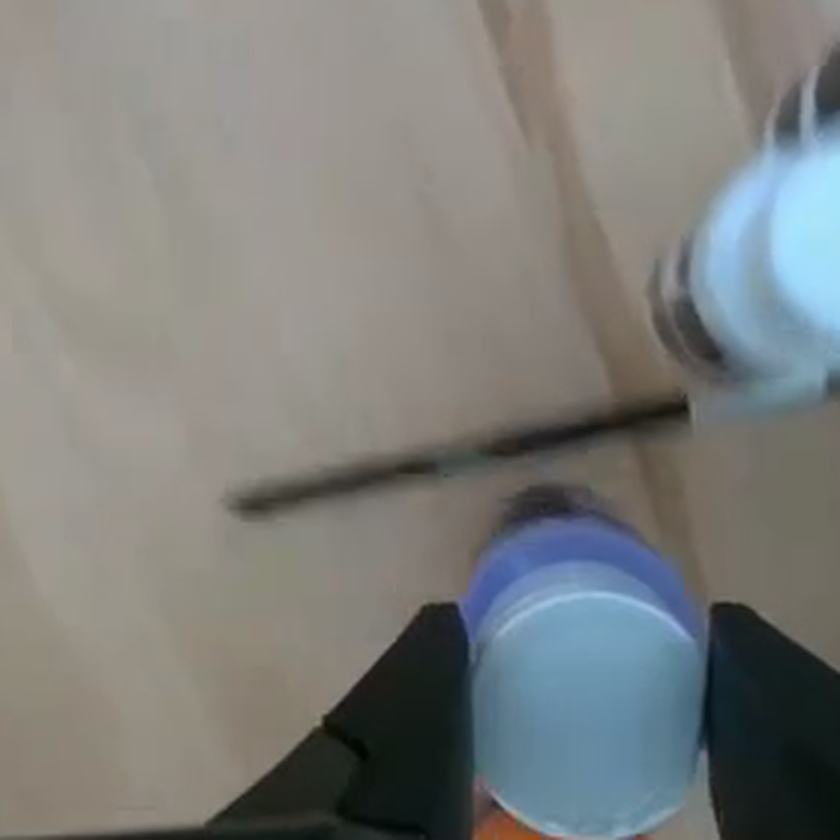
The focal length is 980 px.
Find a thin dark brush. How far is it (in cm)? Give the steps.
Position in the image: (430, 469)
Edge pixels: (226, 503), (689, 405)
Size in pixels = sqrt((689 - 226)^2 + (503 - 405)^2) = 473 px
True size ≈ 10.7 cm
Depth = focal length * true size / size in pixels = 980 * 10.7 / 473 = 22.2 cm
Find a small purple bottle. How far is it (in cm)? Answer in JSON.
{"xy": [565, 658], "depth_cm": 9.9}
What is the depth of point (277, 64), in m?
0.212
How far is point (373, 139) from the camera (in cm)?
21.3
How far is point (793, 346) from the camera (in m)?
0.132
